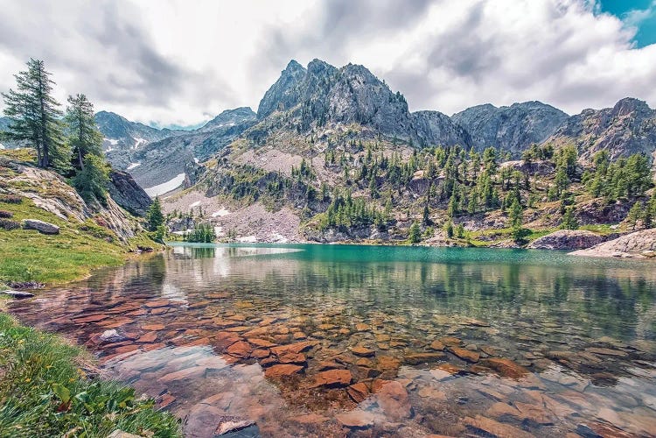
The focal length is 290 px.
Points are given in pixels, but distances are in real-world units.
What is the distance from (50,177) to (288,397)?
82427mm

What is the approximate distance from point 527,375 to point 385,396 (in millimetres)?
6446

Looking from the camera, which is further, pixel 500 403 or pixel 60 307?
pixel 60 307

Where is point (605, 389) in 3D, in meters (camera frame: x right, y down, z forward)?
(10.22, 6.26, 10.62)

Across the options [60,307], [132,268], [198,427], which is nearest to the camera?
[198,427]

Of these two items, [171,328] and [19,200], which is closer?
[171,328]

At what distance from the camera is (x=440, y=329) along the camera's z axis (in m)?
17.4

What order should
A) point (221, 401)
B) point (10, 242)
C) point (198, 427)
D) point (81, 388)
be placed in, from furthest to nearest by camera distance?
1. point (10, 242)
2. point (221, 401)
3. point (198, 427)
4. point (81, 388)

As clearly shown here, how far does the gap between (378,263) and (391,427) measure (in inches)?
2426

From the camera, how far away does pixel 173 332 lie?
50.9 ft

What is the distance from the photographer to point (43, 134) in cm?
6544

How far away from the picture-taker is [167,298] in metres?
23.9

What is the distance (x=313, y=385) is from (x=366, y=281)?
2879 cm

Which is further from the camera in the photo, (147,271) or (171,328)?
(147,271)

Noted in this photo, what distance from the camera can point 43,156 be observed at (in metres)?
69.2

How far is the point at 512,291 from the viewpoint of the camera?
3186 centimetres

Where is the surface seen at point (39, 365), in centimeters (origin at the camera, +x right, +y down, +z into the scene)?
(-586, 298, 587)

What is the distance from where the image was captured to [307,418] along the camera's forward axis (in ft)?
27.9

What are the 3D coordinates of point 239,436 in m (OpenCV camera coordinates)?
(-2.26, 5.52, 7.33)

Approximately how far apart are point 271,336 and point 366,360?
5371 millimetres

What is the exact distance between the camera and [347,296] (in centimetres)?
2775

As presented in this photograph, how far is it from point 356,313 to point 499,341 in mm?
9096

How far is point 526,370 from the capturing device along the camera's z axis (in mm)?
12148
